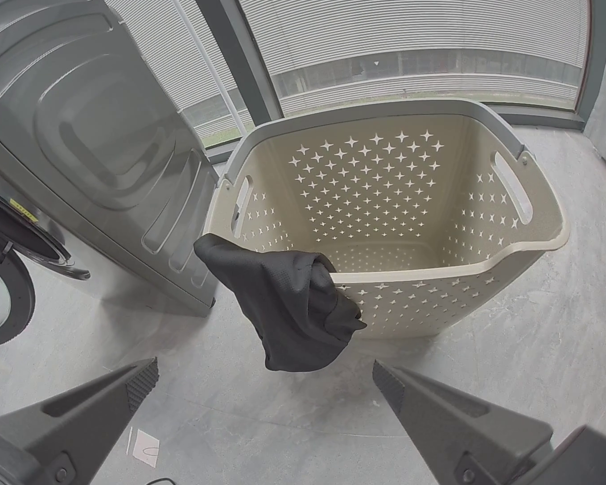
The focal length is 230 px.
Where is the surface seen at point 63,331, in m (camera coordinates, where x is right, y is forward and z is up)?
(-1.032, 0.638, -0.406)

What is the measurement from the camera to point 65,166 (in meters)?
0.211

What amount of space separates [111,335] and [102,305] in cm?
17.2

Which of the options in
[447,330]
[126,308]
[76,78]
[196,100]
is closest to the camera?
[76,78]

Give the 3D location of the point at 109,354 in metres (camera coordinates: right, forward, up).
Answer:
(-0.624, 0.549, -0.380)

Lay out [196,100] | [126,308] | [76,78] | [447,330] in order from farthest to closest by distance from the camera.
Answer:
1. [196,100]
2. [126,308]
3. [447,330]
4. [76,78]

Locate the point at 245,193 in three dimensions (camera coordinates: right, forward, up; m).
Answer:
(-0.092, 0.363, 0.080)

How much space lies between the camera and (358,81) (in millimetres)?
755

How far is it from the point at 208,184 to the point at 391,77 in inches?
29.80

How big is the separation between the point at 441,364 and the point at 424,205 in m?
0.317

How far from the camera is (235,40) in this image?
0.519m

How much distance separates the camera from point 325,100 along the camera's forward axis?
823mm

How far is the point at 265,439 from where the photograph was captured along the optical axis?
382 millimetres

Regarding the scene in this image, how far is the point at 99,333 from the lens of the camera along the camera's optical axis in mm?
603

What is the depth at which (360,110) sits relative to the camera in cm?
31.9

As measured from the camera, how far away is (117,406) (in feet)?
0.182

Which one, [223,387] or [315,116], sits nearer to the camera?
[315,116]

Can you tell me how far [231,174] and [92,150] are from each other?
0.236 meters

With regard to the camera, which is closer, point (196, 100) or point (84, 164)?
point (84, 164)

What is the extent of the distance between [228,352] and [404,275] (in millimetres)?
468

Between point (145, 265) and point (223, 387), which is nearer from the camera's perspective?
point (145, 265)

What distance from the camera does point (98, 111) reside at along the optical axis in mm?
255

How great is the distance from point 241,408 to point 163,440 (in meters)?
0.244
